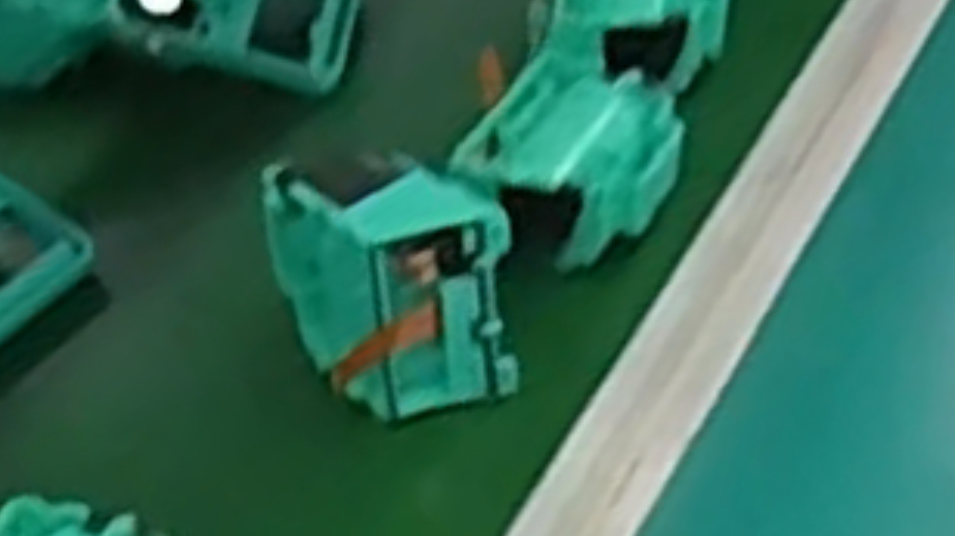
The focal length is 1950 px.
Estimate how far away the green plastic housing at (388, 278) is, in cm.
62.6
